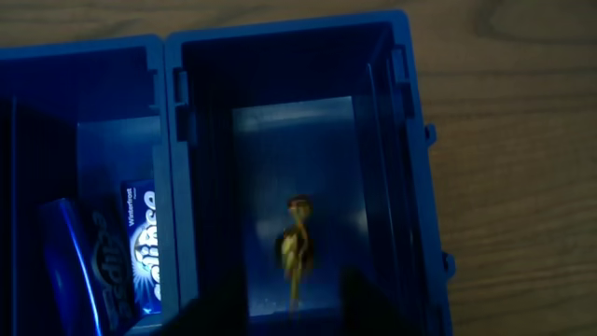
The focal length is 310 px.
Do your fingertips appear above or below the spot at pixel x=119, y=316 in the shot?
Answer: above
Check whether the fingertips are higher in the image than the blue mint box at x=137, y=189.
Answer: no
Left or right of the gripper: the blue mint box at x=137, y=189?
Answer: left
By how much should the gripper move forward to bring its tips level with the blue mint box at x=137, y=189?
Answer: 2.8 inches
